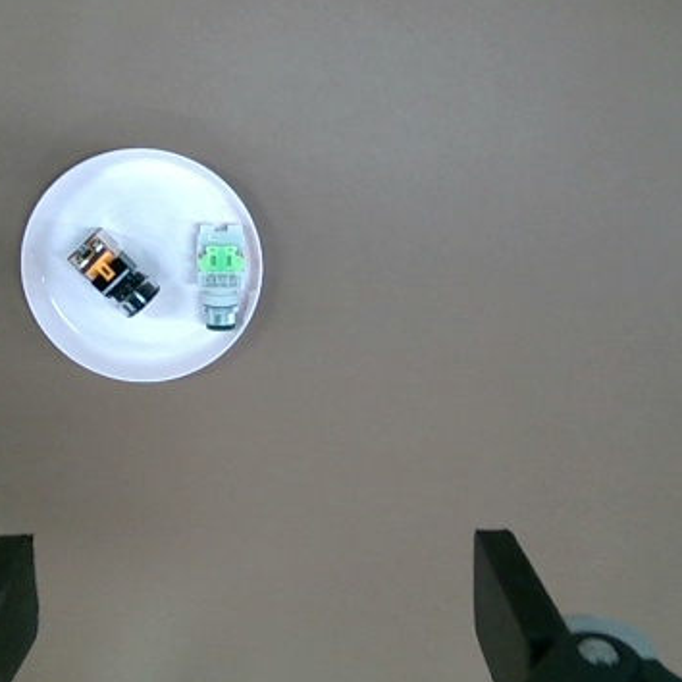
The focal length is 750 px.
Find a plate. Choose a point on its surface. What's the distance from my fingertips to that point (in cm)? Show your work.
Where the fingertips would meet: pixel (254, 546), depth ≈ 16.4 cm
Plate: pixel (147, 195), depth ≈ 57.8 cm
Ahead = object depth − fingertip depth = 57.8 − 16.4 = 41.4 cm
Right of the fingertips ≈ -11.0 cm
Down from the fingertips ≈ -12.1 cm
Distance = √(ahead² + right² + down²) = √(41.4² + (-11.0)² + (-12.1)²) = 44.5 cm
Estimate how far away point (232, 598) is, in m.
0.66
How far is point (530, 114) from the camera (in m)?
0.60
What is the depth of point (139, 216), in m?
0.58
